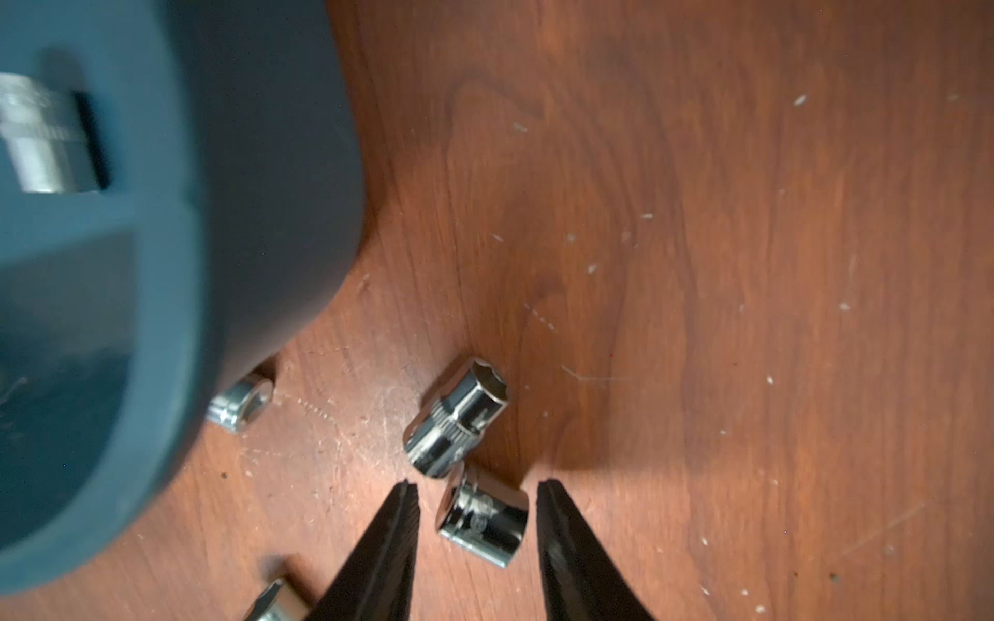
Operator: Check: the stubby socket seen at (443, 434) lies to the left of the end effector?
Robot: yes
